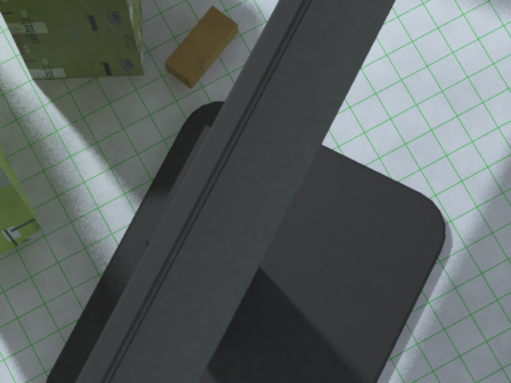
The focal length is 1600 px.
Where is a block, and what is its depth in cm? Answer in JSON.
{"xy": [201, 47], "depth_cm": 95.5}
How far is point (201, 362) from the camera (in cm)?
75.6
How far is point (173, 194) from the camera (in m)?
0.664
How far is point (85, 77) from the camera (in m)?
0.966
